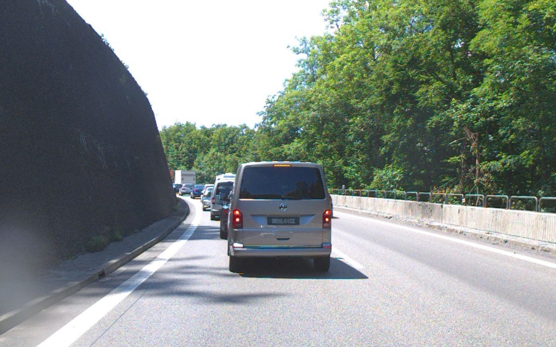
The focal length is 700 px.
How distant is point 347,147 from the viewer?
62.2m

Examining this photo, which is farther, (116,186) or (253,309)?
(116,186)

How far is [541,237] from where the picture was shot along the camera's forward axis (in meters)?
18.5

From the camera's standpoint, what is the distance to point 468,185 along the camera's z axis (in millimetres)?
34837

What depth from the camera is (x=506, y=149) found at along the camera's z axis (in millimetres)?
36673

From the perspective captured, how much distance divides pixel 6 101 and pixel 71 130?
4291mm

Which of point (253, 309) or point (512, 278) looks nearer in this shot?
point (253, 309)

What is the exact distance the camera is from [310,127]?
253 ft

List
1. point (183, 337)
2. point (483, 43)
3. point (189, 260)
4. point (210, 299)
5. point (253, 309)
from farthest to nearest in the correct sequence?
point (483, 43) > point (189, 260) > point (210, 299) > point (253, 309) > point (183, 337)

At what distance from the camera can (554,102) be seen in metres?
27.6

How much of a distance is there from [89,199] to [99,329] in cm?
912

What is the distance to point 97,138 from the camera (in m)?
19.3

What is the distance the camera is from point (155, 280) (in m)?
11.3

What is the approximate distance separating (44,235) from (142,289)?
284cm

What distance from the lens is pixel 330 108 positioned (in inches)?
2630

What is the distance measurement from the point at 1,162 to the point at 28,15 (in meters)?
5.35

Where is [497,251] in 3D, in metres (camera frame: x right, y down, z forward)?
(5.31, 1.79, 16.93)

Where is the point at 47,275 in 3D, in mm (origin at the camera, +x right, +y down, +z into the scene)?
(-3583, 1508, 10847)

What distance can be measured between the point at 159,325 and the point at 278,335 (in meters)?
1.33

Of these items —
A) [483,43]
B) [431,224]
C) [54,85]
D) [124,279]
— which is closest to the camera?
[124,279]

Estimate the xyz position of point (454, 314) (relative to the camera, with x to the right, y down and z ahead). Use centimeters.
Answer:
(214, 164, 852)

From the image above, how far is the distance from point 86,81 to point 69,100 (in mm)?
3572

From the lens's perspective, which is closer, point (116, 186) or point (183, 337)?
point (183, 337)
